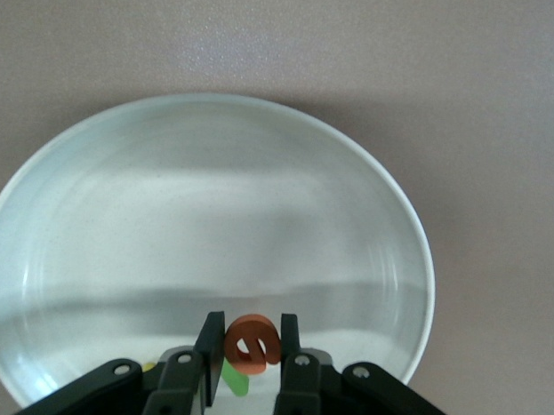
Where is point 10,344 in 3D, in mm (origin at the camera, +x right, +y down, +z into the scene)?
(-121, 62, 154)

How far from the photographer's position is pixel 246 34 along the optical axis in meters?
0.14

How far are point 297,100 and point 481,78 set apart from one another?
82 millimetres

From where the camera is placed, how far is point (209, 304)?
0.17 m

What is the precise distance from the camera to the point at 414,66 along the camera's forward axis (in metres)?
0.15

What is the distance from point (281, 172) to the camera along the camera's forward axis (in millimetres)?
154

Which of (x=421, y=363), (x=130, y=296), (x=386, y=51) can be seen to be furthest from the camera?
(x=421, y=363)

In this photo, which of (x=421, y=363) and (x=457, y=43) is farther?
(x=421, y=363)

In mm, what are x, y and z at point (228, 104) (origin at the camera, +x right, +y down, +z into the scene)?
(-18, -39, 129)

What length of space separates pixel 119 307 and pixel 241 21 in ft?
0.47

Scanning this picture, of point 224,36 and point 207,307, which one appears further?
point 207,307

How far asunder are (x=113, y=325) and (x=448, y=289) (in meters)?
0.18

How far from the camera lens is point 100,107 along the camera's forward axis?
14.6 cm

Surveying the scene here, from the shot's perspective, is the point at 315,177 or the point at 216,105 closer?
the point at 216,105

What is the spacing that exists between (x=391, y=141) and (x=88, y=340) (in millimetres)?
179

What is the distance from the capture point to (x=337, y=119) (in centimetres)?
15.2

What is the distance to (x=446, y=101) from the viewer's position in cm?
15.2

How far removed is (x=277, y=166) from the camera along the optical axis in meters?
0.15

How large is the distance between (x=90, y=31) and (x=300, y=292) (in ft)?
0.48

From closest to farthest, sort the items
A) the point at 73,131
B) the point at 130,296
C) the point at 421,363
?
the point at 73,131, the point at 130,296, the point at 421,363

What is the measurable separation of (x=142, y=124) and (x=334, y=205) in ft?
0.29

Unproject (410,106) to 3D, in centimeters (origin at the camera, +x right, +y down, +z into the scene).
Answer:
(5.9, -4.5, 15.2)

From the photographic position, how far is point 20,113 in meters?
0.14
